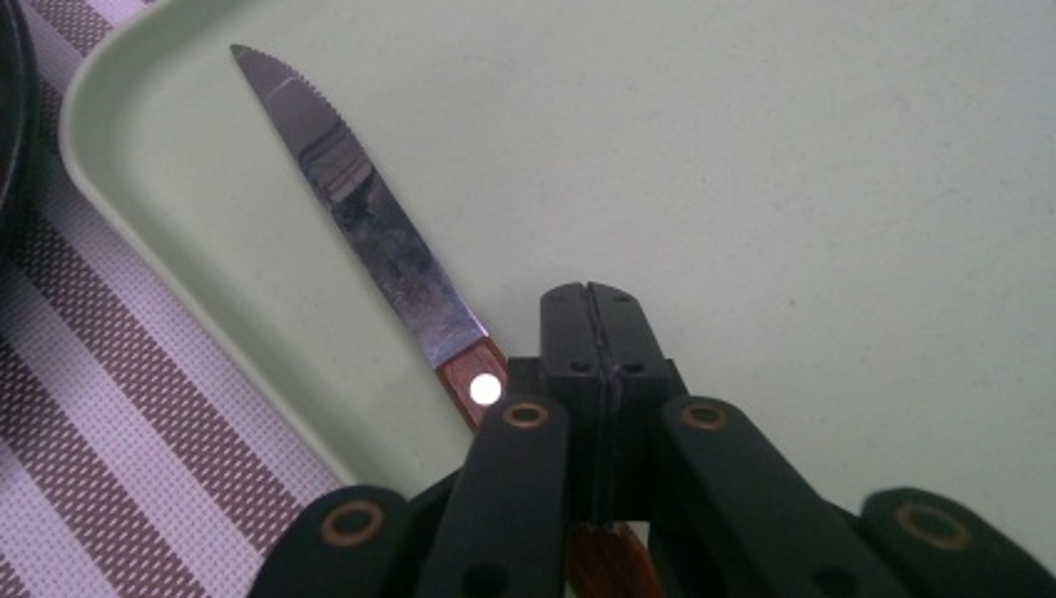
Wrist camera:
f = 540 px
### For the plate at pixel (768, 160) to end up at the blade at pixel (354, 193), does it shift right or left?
left

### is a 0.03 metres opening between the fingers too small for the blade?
no

